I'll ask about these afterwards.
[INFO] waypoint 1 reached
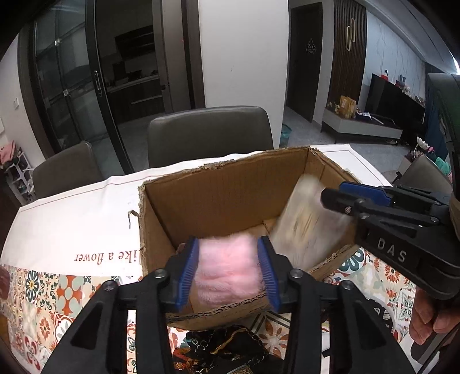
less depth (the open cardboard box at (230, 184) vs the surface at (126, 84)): The open cardboard box at (230, 184)
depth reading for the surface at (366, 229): 0.07 m
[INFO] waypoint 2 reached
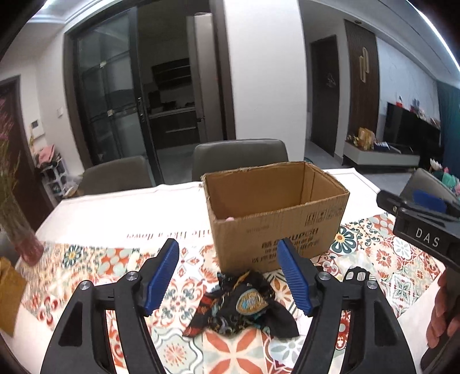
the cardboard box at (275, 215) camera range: 0.23 m
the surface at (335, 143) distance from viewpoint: 2.44 m
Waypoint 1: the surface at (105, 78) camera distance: 2.21 m
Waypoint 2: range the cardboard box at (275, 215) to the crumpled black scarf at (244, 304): 0.13 m
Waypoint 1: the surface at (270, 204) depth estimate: 0.28 m
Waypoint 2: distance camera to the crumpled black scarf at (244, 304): 0.21 m
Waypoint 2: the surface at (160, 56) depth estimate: 2.39 m
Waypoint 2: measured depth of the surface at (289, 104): 1.18 m
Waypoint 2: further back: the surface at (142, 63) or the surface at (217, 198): The surface at (142, 63)
